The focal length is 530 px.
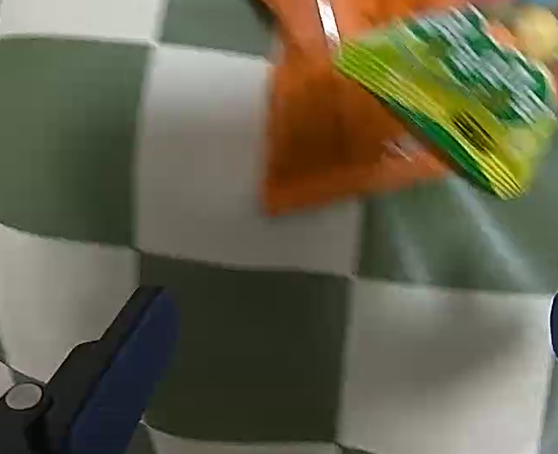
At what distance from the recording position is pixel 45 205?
0.184 metres

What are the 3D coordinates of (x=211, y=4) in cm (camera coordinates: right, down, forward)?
(-2.5, -7.4, 16.5)

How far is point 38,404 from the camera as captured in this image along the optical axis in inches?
2.94

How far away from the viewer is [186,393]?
7.27 inches

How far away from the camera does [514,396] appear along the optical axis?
15.9cm

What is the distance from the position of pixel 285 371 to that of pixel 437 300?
5.6 cm

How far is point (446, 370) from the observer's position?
0.534ft

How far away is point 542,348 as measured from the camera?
0.156 m

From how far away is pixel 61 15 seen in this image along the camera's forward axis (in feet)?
0.588

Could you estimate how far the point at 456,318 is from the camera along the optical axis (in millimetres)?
160

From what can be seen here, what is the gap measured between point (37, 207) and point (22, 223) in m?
0.011

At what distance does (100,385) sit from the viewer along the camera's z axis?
0.264 ft

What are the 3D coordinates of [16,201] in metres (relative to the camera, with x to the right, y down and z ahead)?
(-0.103, -0.006, 0.188)

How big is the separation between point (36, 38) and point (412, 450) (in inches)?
8.10

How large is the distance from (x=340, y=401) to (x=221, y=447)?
0.051 metres

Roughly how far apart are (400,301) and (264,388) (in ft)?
0.184

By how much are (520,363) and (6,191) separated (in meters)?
0.197

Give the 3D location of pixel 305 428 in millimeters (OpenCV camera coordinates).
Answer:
(7, 72, 177)
